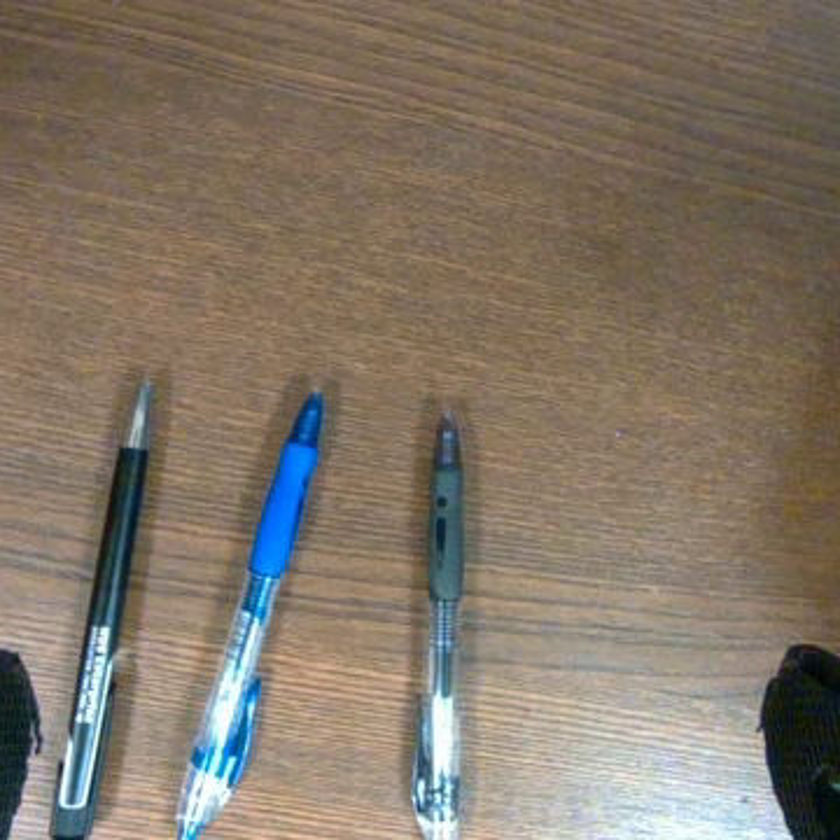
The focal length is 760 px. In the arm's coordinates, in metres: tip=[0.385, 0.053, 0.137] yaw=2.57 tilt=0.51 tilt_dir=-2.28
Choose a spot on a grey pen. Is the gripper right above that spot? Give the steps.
Grey pen: at (439, 738)
Going straight down, the gripper lands at: (372, 550)
Offset right in the picture ≈ 0.022 m
Offset up in the picture ≈ -0.057 m
Picture right, in the arm's axes = (cos(yaw), sin(yaw)) = (cos(2.57), sin(2.57)) = (-0.841, 0.541)
Picture up, in the arm's axes = (-sin(yaw), cos(yaw)) = (-0.541, -0.841)
Move = offset right × picture right + offset up × picture up = 0.022 × (-0.841, 0.541) + (-0.057) × (-0.541, -0.841) = (0.012, 0.060) m
New position = tip + move = (0.385, 0.053) + (0.012, 0.060) = (0.397, 0.113) m
Length of the move = √(0.012² + 0.060²) = 0.061 m
Lined up (within 0.02 m)? 0.061 ≥ 0.02, so no
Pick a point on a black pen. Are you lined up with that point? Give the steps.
Black pen: at (75, 801)
Going straight down, the gripper lands at: (372, 550)
Offset right in the picture ≈ -0.086 m
Offset up in the picture ≈ -0.073 m
Picture right, in the arm's axes = (cos(yaw), sin(yaw)) = (cos(2.57), sin(2.57)) = (-0.841, 0.541)
Picture up, in the arm's axes = (-sin(yaw), cos(yaw)) = (-0.541, -0.841)
Move = offset right × picture right + offset up × picture up = -0.086 × (-0.841, 0.541) + (-0.073) × (-0.541, -0.841) = (0.112, 0.015) m
New position = tip + move = (0.385, 0.053) + (0.112, 0.015) = (0.497, 0.068) m
Length of the move = √(0.112² + 0.015²) = 0.113 m
Lined up (within 0.02 m)? 0.113 ≥ 0.02, so no
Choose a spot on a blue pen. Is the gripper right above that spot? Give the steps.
Blue pen: at (227, 731)
Going straight down, the gripper lands at: (372, 550)
Offset right in the picture ≈ -0.044 m
Offset up in the picture ≈ -0.054 m
Picture right, in the arm's axes = (cos(yaw), sin(yaw)) = (cos(2.57), sin(2.57)) = (-0.841, 0.541)
Picture up, in the arm's axes = (-sin(yaw), cos(yaw)) = (-0.541, -0.841)
Move = offset right × picture right + offset up × picture up = -0.044 × (-0.841, 0.541) + (-0.054) × (-0.541, -0.841) = (0.066, 0.022) m
New position = tip + move = (0.385, 0.053) + (0.066, 0.022) = (0.451, 0.075) m
Length of the move = √(0.066² + 0.022²) = 0.070 m
Lined up (within 0.02 m)? 0.070 ≥ 0.02, so no
